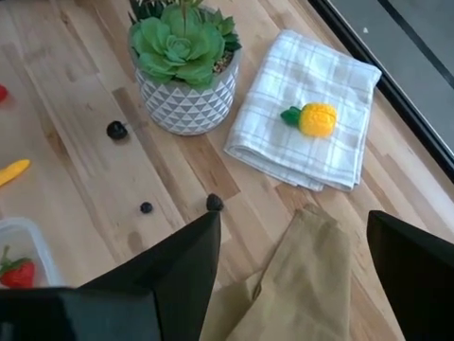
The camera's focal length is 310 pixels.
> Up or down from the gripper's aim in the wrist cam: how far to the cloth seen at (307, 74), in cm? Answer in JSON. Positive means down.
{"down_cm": -2.6}
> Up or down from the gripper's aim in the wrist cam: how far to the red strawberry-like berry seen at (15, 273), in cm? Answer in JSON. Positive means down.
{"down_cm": 16.4}
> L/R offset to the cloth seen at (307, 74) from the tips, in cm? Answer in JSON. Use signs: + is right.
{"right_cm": 5.3}
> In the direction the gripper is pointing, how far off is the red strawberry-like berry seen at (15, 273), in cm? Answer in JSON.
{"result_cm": 17.3}
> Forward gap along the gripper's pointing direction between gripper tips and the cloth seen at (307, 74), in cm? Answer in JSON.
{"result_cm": 43.8}
